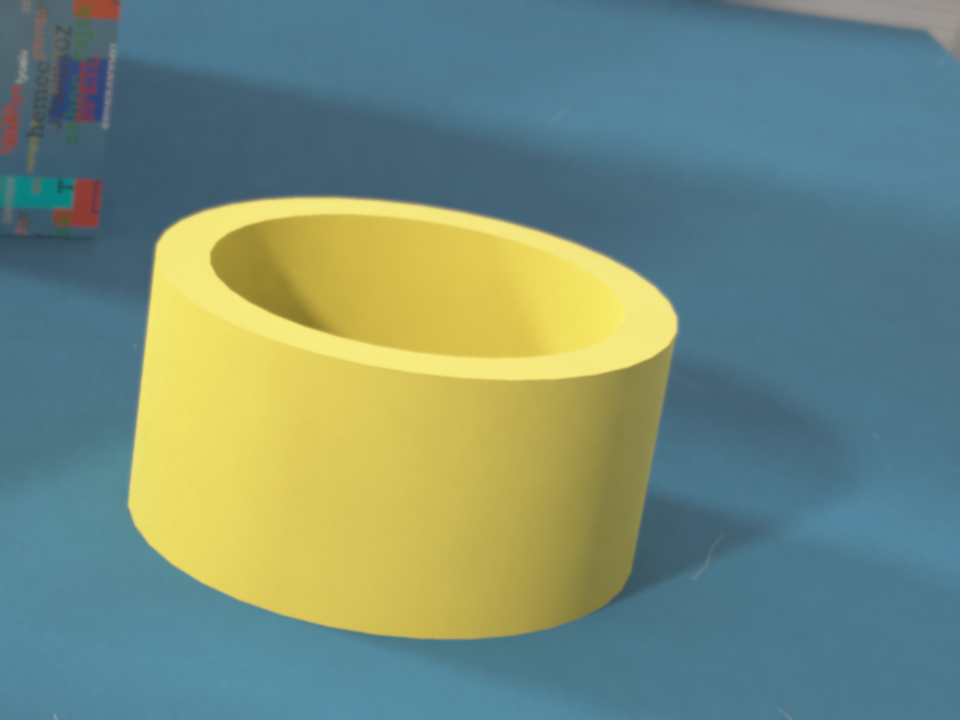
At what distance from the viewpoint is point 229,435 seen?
0.417 meters

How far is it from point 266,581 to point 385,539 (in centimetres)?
2.3

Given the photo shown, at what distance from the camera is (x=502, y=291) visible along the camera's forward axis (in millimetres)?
484

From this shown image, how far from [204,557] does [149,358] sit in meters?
0.038

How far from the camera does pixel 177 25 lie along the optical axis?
81.3 cm

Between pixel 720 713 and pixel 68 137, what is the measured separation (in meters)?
0.245

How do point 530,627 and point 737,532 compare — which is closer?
point 530,627

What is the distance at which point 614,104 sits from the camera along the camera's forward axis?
2.631 feet

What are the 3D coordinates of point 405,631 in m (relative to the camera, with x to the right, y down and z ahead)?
(-0.013, 0.046, 0.419)

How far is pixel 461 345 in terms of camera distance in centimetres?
49.0

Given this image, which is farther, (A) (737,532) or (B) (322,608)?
(A) (737,532)

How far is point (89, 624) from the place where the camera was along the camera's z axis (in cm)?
40.7

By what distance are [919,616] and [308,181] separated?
26.2 cm

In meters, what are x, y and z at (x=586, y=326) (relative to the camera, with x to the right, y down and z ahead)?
(0.020, -0.006, 0.470)

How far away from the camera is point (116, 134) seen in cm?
68.1

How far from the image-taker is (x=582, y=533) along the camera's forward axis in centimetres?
42.9

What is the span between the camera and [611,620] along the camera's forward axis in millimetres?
438

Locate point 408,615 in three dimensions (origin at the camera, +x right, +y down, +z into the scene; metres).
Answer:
(-0.012, 0.043, 0.418)

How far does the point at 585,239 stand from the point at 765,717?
10.25 inches
